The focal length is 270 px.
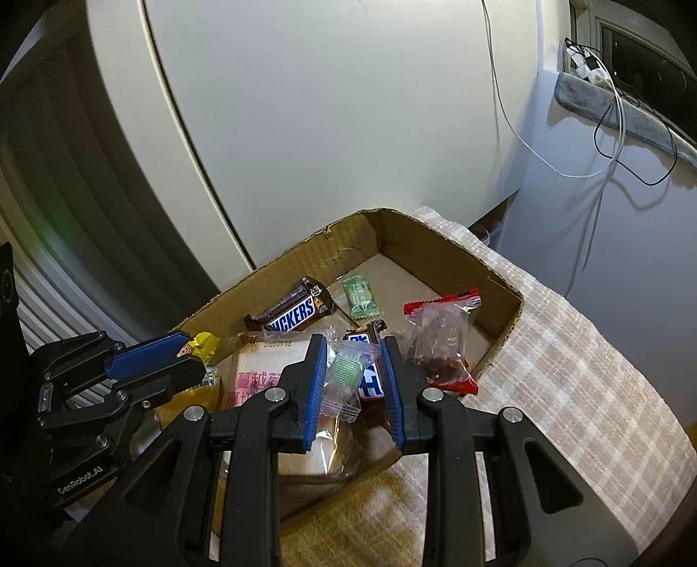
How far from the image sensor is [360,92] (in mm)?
206

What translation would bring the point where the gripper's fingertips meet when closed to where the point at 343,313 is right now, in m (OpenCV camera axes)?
(-0.007, -0.001, 0.115)

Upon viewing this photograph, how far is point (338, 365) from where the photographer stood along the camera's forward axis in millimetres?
136

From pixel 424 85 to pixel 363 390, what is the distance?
11.92 inches

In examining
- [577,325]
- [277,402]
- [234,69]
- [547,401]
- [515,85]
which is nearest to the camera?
[277,402]

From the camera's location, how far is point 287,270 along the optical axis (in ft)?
0.757

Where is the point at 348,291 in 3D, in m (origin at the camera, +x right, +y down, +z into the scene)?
(-0.002, 0.015, 0.252)

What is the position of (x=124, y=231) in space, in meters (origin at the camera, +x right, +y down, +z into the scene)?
(-0.283, -0.055, 0.244)

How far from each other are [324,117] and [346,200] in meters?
0.097

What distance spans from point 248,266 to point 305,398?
0.192m

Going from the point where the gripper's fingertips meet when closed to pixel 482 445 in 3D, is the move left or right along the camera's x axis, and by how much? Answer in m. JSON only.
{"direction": "right", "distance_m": 0.039}

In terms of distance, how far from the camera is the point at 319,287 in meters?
0.241

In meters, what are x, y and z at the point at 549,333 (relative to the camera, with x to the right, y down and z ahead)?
(0.187, 0.054, 0.195)

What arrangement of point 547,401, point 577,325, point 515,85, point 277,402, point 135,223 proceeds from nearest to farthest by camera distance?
point 277,402, point 547,401, point 577,325, point 135,223, point 515,85

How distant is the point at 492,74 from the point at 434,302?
0.372m

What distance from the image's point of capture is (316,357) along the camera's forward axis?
9.7cm

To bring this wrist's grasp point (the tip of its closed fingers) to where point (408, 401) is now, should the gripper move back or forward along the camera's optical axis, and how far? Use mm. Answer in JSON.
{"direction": "back", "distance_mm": 54}

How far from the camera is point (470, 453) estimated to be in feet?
0.165

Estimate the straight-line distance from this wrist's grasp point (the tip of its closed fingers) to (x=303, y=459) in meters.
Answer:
0.081

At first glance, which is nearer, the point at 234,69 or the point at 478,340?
the point at 234,69

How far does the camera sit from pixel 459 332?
140 millimetres

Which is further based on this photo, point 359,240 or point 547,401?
point 359,240

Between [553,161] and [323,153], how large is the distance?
0.541 m

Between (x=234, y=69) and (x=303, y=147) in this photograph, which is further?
(x=303, y=147)

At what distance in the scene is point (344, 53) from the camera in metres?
0.172

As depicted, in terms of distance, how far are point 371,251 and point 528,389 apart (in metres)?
0.204

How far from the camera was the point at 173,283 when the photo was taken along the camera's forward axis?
333 millimetres
